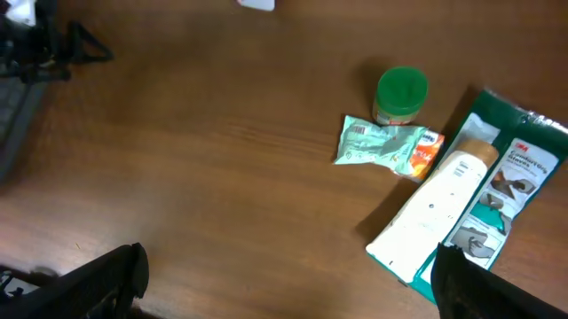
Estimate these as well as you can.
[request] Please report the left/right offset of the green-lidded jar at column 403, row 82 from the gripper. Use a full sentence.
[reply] The side offset from the fingertips to the green-lidded jar at column 403, row 82 works out to 164 mm right.
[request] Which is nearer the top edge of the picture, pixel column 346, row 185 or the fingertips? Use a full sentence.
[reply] Pixel column 346, row 185 is nearer the top of the picture than the fingertips.
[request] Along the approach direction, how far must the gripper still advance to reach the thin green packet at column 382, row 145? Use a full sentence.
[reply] For the fingertips to be even with the thin green packet at column 382, row 145, the arm must advance 326 mm.
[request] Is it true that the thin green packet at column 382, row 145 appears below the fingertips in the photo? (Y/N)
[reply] N.
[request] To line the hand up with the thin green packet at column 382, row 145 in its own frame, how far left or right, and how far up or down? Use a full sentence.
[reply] The alignment correction needed for the thin green packet at column 382, row 145 in the gripper's own frame is 147 mm right and 89 mm down.
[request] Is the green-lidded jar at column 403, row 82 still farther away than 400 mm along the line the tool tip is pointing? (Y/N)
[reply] N
